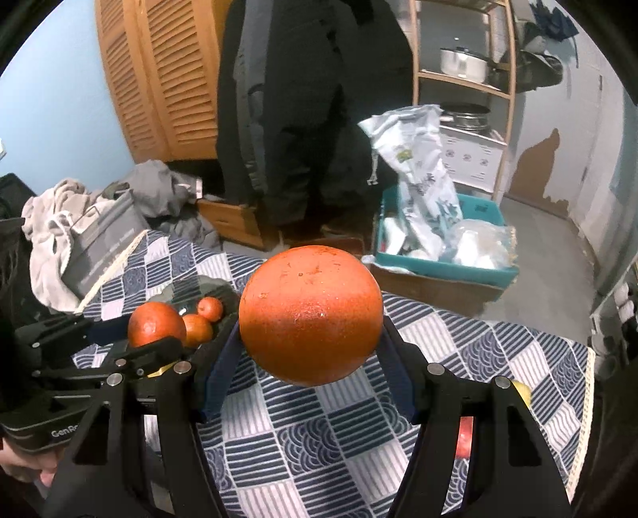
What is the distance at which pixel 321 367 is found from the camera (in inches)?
3.41

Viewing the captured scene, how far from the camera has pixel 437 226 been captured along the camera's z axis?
1.631 feet

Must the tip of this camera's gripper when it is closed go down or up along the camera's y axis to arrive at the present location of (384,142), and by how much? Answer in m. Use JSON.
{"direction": "up", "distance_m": 0.263}

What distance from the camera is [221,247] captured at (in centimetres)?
107.0

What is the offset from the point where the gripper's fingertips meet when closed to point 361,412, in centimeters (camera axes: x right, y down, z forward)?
(6.9, 17.0, 14.7)

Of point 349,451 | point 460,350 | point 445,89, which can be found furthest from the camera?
point 445,89

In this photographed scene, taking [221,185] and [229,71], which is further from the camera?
[221,185]

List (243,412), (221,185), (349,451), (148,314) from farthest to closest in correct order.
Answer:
(221,185), (243,412), (349,451), (148,314)

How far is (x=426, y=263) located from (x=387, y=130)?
281 millimetres

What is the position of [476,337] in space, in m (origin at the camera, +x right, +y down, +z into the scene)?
(0.262, 0.124, 0.304)

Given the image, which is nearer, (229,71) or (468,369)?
(468,369)

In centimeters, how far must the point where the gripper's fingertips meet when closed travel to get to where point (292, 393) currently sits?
21.4

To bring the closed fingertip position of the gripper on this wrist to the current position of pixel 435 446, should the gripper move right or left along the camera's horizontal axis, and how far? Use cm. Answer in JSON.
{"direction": "right", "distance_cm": 3.0}

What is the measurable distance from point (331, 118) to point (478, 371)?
1.863 feet

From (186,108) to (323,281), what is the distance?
2.826ft

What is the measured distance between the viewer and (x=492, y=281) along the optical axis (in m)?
0.433

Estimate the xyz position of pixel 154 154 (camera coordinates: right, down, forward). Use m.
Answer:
(-0.678, -0.457, 0.863)

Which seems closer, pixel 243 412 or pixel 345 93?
pixel 243 412

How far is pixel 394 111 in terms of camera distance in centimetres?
41.0

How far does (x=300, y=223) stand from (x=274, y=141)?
445mm

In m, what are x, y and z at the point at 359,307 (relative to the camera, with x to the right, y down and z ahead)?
(0.019, 0.019, 0.089)

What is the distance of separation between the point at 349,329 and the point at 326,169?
59.6 cm

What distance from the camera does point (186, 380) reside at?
66 mm

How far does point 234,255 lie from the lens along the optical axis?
1.600ft

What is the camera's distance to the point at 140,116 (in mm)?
730

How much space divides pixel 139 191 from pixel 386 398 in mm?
944

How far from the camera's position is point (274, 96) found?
0.441 meters
